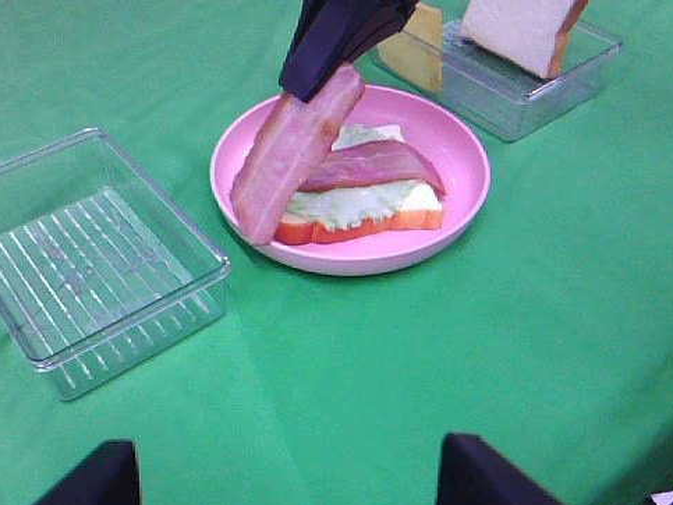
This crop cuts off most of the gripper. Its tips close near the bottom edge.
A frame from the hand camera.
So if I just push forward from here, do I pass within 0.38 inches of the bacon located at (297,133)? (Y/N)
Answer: N
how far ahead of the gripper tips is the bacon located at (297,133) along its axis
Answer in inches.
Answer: ~13.3 inches
